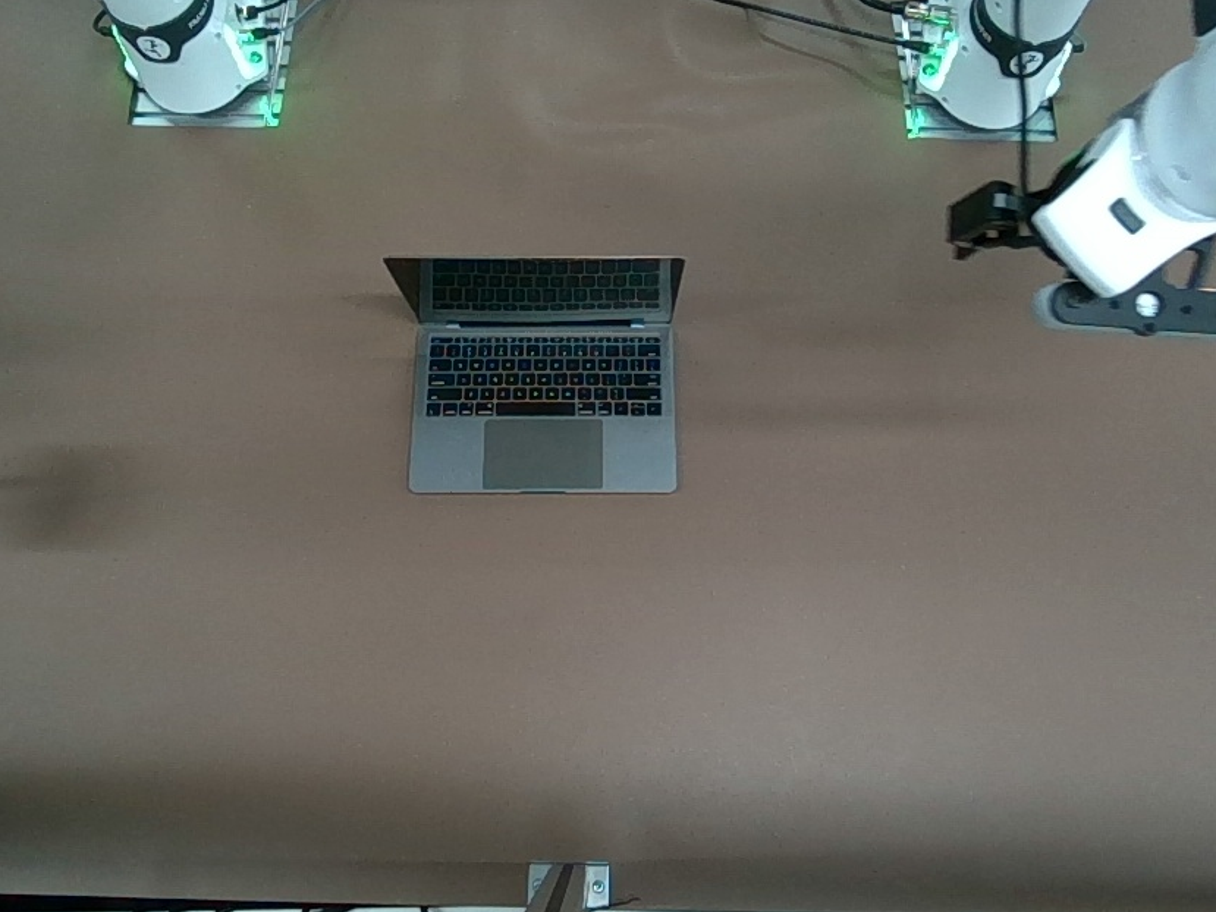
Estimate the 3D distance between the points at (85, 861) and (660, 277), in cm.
88.2
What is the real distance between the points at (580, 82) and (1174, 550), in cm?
91.6
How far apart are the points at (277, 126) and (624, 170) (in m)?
0.458
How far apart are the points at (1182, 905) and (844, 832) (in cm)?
33.9
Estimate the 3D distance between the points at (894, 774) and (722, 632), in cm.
22.6
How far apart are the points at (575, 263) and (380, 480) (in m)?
0.351
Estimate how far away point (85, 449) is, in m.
1.109
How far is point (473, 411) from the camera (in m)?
1.115
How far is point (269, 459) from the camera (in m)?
1.106
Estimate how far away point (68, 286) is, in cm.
117.6
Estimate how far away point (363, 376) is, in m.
1.141
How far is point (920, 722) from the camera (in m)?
1.012
